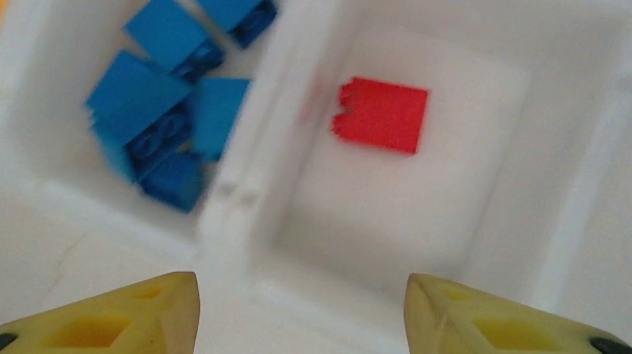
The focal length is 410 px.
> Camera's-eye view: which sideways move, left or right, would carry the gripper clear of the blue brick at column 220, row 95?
Right
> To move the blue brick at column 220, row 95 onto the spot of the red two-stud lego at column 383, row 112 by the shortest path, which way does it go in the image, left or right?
Right
